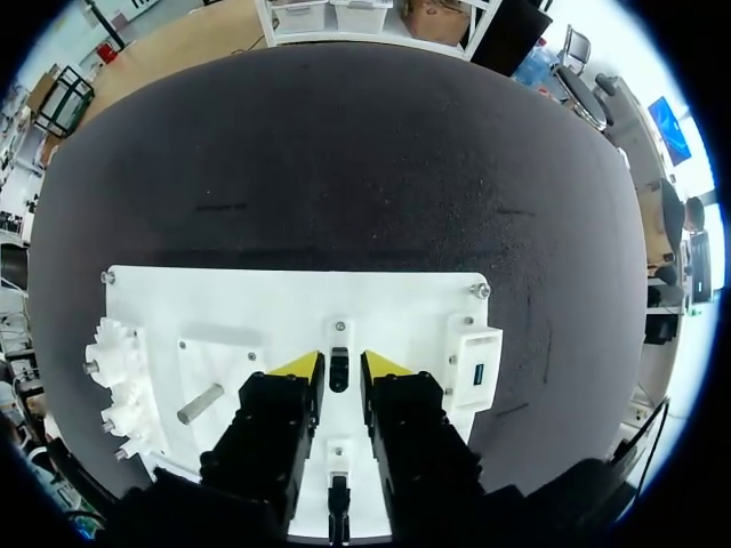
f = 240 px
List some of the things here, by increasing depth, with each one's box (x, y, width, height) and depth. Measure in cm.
metal rod: [177, 384, 47, 41]; 8.1 cm
black plastic clip: [329, 347, 21, 46]; 9.9 cm
white plastic board: [106, 266, 395, 272]; 12.6 cm

